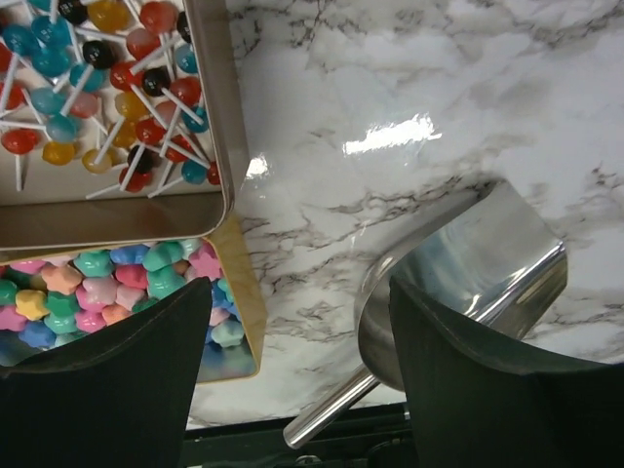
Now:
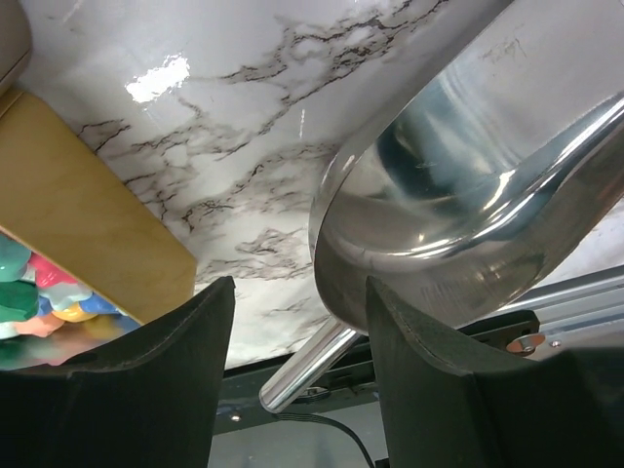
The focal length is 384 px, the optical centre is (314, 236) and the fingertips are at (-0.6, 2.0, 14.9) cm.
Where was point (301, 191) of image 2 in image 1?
[350, 279]
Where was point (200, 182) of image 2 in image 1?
[293, 262]
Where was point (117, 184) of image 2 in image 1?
[246, 254]
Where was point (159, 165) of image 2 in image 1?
[274, 247]
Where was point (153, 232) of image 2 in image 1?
[251, 289]
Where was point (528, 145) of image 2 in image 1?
[490, 276]
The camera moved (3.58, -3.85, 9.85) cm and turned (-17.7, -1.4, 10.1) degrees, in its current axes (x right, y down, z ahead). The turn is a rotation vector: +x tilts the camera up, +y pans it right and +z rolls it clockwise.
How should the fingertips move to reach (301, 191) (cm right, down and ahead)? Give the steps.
In image 1: (350, 279)
Lens distortion: small
Without the rotation = (350, 279) rotated by (17.7, 1.4, -10.1) degrees = (357, 152)
Shift in x = 357 - 301 = 56 px
Pixels from centre = 357 - 314 = 43 px
Depth = (focal length * move right - pixels from centre * move ahead) / shift = (384 * 3.58 - 43 * 9.85) / 56 = (1374.72 - 423.55) / 56 = 951.17 / 56 = 17.0 cm
Right of the camera = (x - centre x) * depth / focal length = (301 - 314) * 17.0 / 384 = -0.6 cm
Down from the camera = (y - centre y) * depth / focal length = (191 - 236) * 17.0 / 384 = -2.0 cm
Offset = (right, down, depth) - fingertips = (-0.6, -2.0, 17.0) - (-0.6, 2.0, 14.9) = (0.0, -4.0, 2.1) cm
Between the fingers? no
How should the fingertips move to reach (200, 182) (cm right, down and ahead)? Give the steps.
In image 1: (293, 262)
Lens distortion: small
Without the rotation = (293, 262) rotated by (17.7, 1.4, -10.1) degrees = (296, 145)
Shift in x = 296 - 200 = 96 px
Pixels from centre = 296 - 314 = -18 px
Depth = (focal length * move right - pixels from centre * move ahead) / shift = (384 * 3.58 - (-18) * 9.85) / 96 = (1374.72 - (-177.3)) / 96 = 1552.02 / 96 = 16.2 cm
Right of the camera = (x - centre x) * depth / focal length = (200 - 314) * 16.2 / 384 = -4.8 cm
Down from the camera = (y - centre y) * depth / focal length = (182 - 236) * 16.2 / 384 = -2.3 cm
Offset = (right, down, depth) - fingertips = (-4.8, -2.3, 16.2) - (-0.6, 2.0, 14.9) = (-4.2, -4.3, 1.3) cm
Between the fingers? no
